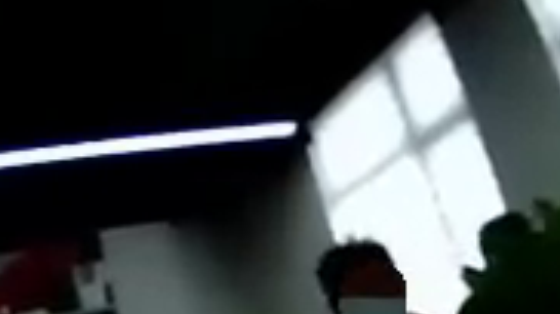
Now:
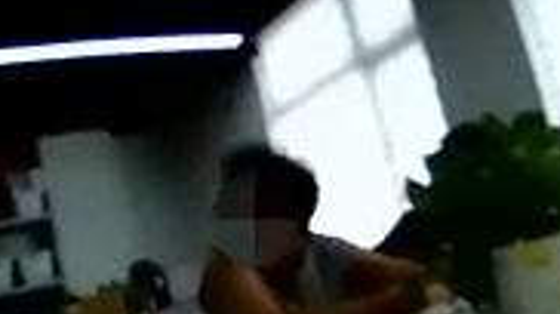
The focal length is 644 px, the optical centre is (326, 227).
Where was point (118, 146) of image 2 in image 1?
[178, 237]
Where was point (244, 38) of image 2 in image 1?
[298, 126]
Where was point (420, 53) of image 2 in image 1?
[471, 132]
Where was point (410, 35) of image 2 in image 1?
[461, 114]
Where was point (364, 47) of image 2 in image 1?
[416, 129]
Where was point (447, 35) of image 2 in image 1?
[497, 112]
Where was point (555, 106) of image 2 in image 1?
out of view
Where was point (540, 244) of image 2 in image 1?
out of view
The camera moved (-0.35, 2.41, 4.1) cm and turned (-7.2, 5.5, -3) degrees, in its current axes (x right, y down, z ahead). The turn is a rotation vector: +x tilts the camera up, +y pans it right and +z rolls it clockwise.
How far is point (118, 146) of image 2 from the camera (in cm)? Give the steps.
Match in image 1: (178, 237)
Lens distortion: too large to triangulate
Depth ≈ 513.0 cm
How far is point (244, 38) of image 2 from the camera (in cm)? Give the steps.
Match in image 1: (298, 126)
Lens distortion: too large to triangulate
Depth ≈ 457.9 cm
